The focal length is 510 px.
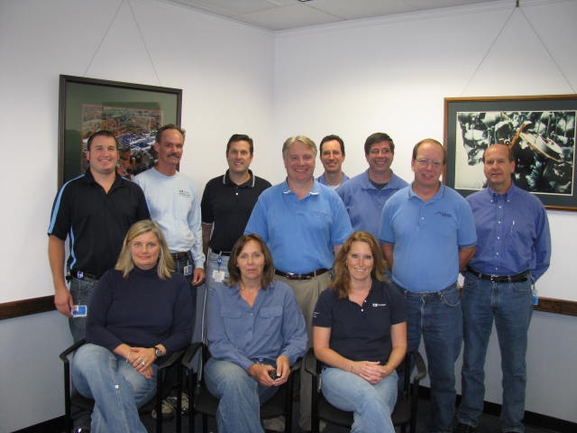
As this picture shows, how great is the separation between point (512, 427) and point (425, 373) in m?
1.13

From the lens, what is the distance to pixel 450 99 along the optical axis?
3637mm

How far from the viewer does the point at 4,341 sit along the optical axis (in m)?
2.92

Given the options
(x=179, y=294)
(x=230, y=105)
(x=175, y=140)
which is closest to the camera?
(x=179, y=294)

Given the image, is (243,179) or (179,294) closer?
(179,294)

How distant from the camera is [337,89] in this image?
4238 millimetres

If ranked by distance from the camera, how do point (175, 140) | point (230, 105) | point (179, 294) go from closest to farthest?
1. point (179, 294)
2. point (175, 140)
3. point (230, 105)

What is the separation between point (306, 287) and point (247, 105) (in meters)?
2.10

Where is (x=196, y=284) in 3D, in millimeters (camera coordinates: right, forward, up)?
(-618, 3383, -455)

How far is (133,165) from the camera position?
3.40 metres

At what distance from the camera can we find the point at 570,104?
3205 mm

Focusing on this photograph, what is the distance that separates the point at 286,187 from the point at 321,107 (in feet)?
5.41

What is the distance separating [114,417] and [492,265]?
2.15 metres

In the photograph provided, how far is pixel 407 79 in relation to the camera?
386 centimetres

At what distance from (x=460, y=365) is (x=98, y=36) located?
3339 mm

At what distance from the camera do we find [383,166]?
132 inches

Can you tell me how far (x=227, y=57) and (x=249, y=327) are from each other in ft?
7.99

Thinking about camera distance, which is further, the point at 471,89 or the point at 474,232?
the point at 471,89

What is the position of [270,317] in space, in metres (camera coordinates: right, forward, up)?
(-0.10, 2.63, -0.52)

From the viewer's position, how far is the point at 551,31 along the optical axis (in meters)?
3.25

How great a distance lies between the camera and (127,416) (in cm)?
232

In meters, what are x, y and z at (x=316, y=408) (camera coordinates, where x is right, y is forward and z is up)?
(0.14, 2.46, -0.93)

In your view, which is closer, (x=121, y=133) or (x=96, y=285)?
(x=96, y=285)
